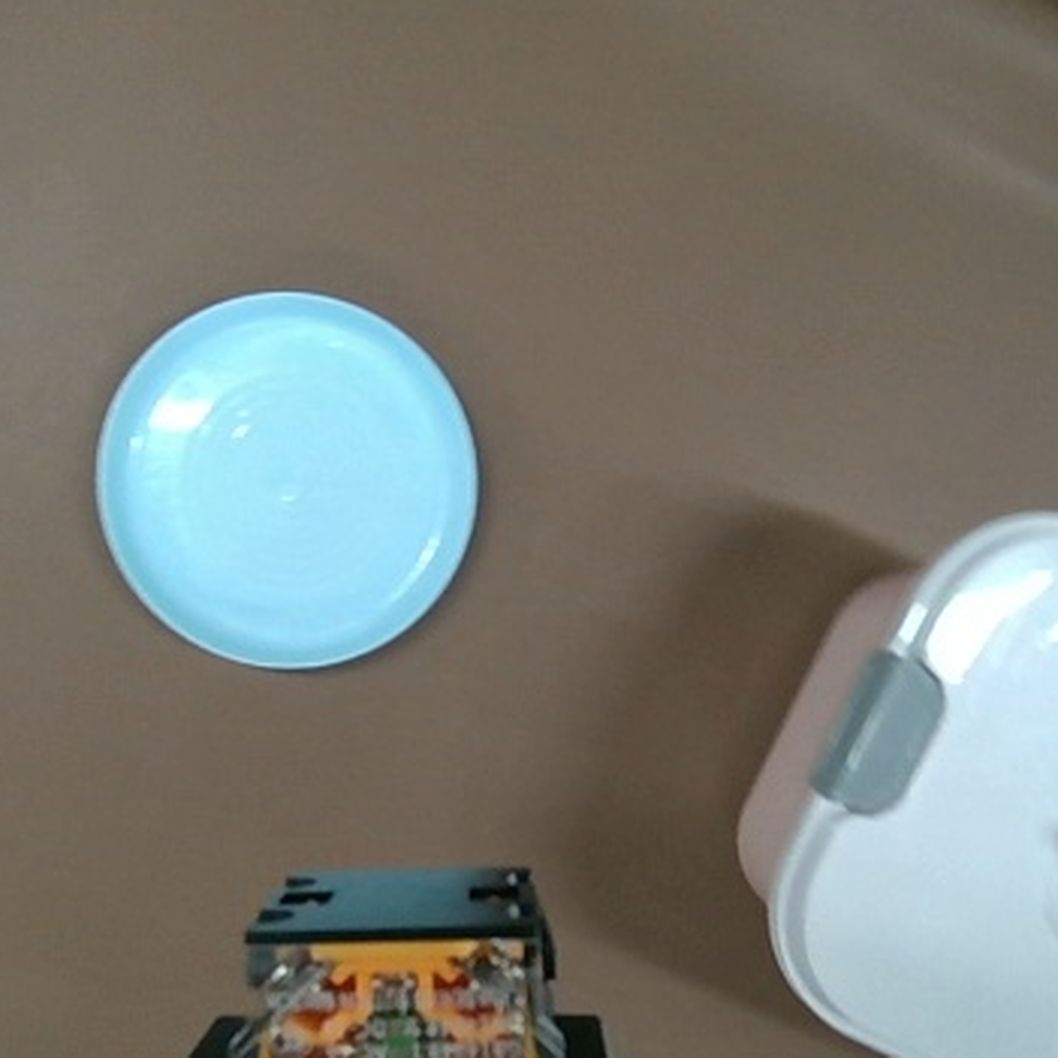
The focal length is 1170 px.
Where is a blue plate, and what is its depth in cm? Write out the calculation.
Location: (287, 462)
Endpoints: (97, 480), (474, 480)
Size in pixels = 474 - 97 = 377 px
True size: about 18.8 cm
Distance from the camera = focal length * true size / size in pixels = 1170 * 18.8 / 377 = 58.3 cm
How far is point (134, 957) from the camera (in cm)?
61.6
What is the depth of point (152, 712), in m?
0.605
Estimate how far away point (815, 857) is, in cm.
48.5
